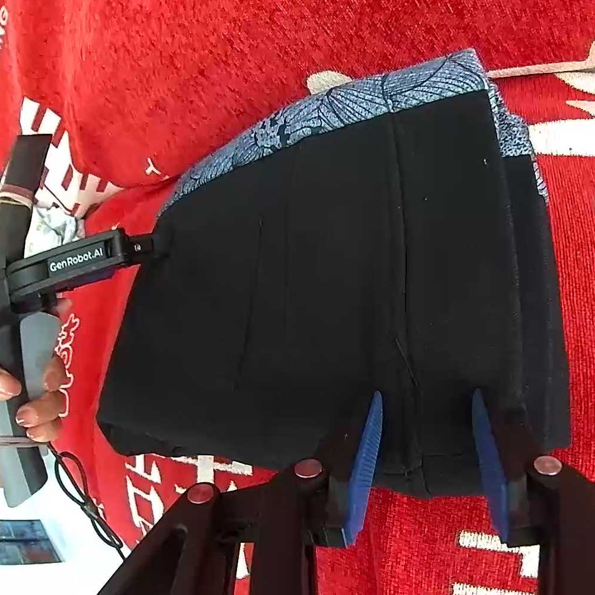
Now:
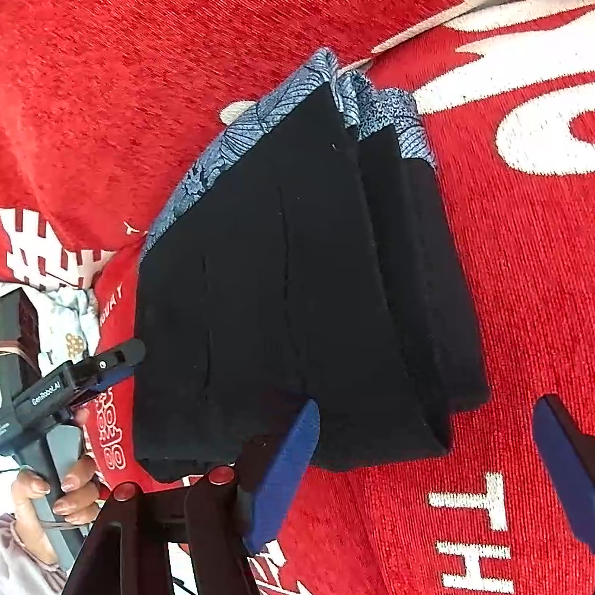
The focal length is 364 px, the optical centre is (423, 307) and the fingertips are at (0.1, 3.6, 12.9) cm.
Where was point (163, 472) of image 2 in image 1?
[134, 445]
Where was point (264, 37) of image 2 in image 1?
[396, 16]
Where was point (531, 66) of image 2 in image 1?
out of view
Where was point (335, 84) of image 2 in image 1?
[487, 92]
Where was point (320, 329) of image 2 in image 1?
[432, 333]
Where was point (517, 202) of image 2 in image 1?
out of view
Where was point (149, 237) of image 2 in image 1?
[188, 181]
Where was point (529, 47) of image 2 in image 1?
out of view
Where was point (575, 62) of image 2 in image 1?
out of view
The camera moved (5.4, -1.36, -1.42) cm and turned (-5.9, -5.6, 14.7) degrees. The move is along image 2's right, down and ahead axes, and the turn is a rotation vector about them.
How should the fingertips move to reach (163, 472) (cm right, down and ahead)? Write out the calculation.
In image 1: (134, 445)
Lens distortion: too large to triangulate
Depth ≈ 22.1 cm
Right of the camera ≈ -21.5 cm
Down from the camera ≈ 13.6 cm
Offset = (right, down, depth) − fingertips = (-21.5, 13.6, 22.1) − (0.1, 3.6, 12.9) = (-21.6, 10.0, 9.2) cm
Between the fingers? no
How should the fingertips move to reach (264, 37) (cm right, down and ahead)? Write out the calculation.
In image 1: (396, 16)
Lens distortion: too large to triangulate
Depth ≈ 16.7 cm
Right of the camera ≈ -10.1 cm
Down from the camera ≈ -17.2 cm
Offset = (right, down, depth) − fingertips = (-10.1, -17.2, 16.7) − (0.1, 3.6, 12.9) = (-10.2, -20.8, 3.8) cm
Between the fingers? no
